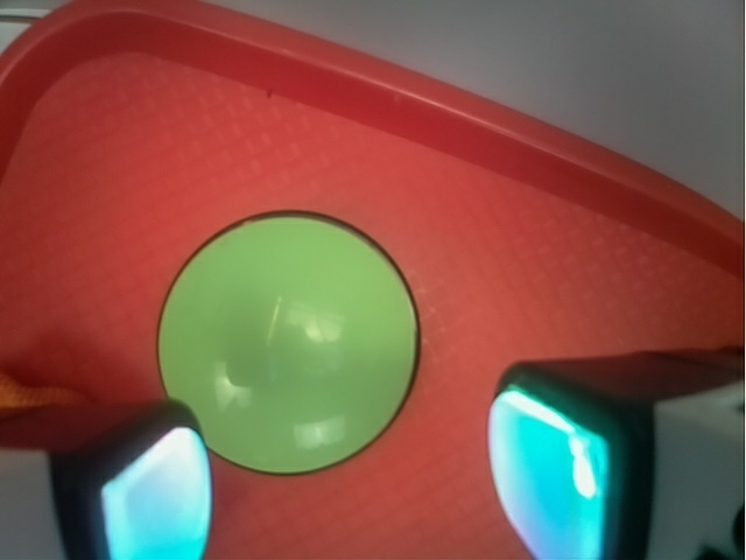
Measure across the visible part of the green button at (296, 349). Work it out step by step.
Actual size: about 7.1 cm
Opposite edges: (211, 241), (370, 443)
Size in the image = sqrt((370 - 211)^2 + (443 - 241)^2) = 257 px
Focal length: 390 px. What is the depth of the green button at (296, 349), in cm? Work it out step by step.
Depth = focal length * actual size / size in the image = 390 * 7.1 / 257 = 10.8 cm
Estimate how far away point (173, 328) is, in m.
0.103
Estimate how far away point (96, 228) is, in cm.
13.4
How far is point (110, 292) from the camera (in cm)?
13.3
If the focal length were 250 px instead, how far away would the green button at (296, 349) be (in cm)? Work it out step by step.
Depth = focal length * actual size / size in the image = 250 * 7.1 / 257 = 6.9 cm
